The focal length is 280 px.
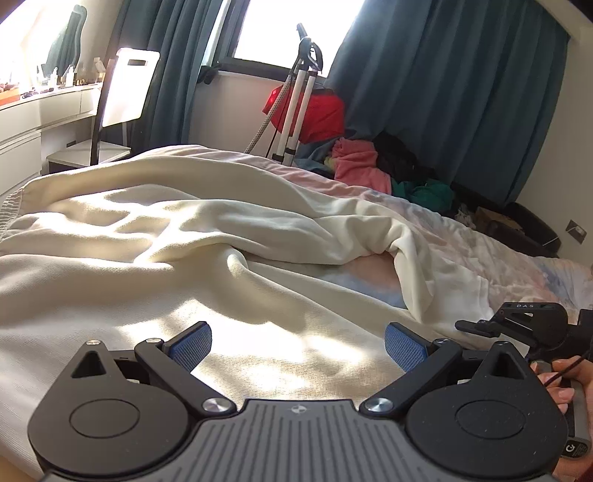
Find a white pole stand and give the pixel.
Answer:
(299, 97)

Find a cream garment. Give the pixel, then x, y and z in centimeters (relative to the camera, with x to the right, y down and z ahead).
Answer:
(156, 237), at (-15.7, -2.2, 28.0)

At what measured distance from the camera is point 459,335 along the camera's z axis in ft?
0.982

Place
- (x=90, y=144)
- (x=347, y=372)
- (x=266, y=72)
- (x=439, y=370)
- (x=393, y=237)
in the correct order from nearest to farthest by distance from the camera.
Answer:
(x=439, y=370), (x=347, y=372), (x=393, y=237), (x=90, y=144), (x=266, y=72)

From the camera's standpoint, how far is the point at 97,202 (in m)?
0.281

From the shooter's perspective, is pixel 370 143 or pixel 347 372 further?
pixel 370 143

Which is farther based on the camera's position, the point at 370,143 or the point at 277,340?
the point at 370,143

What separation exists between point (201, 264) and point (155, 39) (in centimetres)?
177.3

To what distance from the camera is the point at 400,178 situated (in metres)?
1.267

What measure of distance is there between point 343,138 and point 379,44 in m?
0.627

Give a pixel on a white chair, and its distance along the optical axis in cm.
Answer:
[126,93], 88.3 cm

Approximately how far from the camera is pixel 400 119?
56.15 inches

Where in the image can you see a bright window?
[289,30]

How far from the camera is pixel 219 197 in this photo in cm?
42.7

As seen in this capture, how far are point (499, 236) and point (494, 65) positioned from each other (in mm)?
1137

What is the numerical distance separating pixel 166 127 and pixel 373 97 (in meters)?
1.241

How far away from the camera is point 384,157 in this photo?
1.349 metres

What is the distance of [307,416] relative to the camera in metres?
0.057

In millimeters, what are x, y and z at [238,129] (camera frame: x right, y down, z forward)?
(-359, -785, 1546)

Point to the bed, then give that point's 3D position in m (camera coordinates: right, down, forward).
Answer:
(519, 266), at (0.707, 0.029, 0.670)

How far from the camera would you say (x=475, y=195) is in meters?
1.576

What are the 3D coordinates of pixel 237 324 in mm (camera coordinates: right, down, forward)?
(-55, 62, 244)
